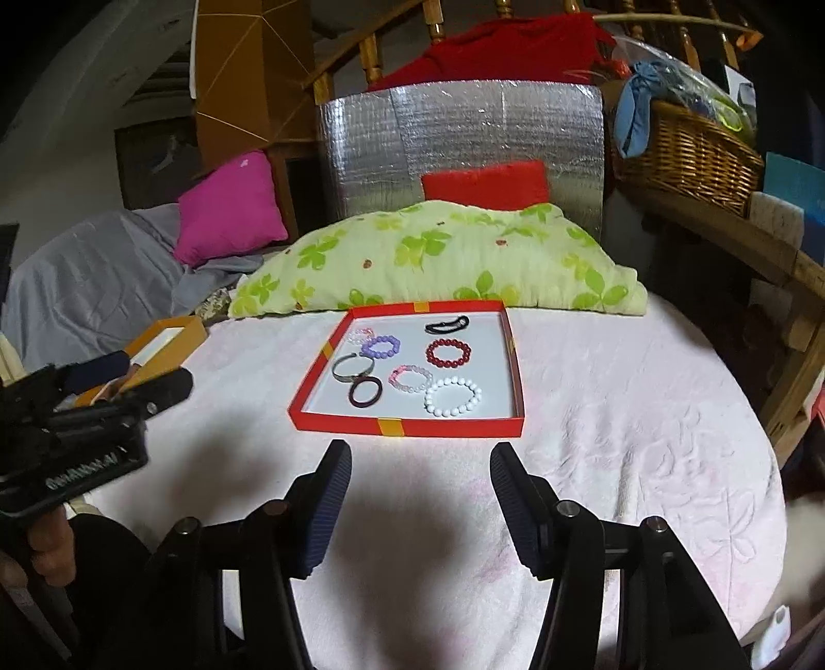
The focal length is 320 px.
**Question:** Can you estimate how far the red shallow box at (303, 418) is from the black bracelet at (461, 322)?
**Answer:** approx. 28.9 cm

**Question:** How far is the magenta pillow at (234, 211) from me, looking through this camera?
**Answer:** approx. 76.1 cm

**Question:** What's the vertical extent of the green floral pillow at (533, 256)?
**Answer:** approx. 13.6 cm

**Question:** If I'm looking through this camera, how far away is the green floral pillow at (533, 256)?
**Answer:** approx. 51.2 cm

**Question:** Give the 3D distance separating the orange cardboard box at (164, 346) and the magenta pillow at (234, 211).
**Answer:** approx. 49.9 cm

